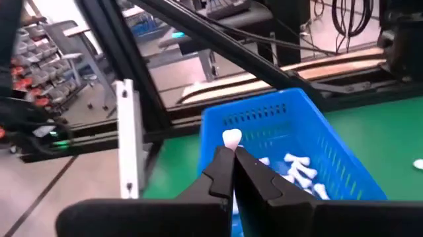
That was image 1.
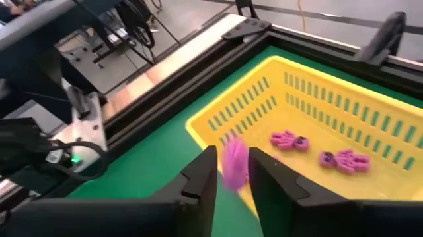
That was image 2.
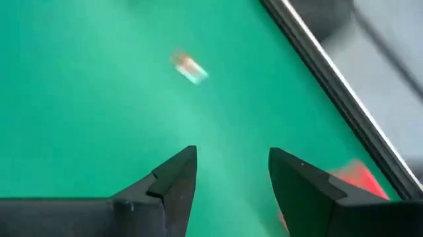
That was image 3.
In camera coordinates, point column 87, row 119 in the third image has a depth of 24 cm.
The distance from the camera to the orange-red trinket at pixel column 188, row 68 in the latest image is 28 cm.
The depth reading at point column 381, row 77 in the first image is 29 cm.
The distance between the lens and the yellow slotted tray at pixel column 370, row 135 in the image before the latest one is 16 cm.
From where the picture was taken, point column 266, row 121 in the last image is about 28 cm away.
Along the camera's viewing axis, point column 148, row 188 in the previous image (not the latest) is 23 cm out.
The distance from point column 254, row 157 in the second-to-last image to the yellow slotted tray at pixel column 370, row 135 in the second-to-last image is 12 cm.
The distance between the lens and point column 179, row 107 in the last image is 27 cm.
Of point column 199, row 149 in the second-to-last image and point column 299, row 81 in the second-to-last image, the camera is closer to point column 299, row 81 in the second-to-last image.
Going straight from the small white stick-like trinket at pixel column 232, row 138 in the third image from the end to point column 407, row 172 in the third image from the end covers 18 cm.
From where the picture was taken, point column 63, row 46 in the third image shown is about 26 cm away.
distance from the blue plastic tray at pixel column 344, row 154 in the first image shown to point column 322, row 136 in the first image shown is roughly 3 cm
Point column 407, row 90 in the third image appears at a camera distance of 33 cm.
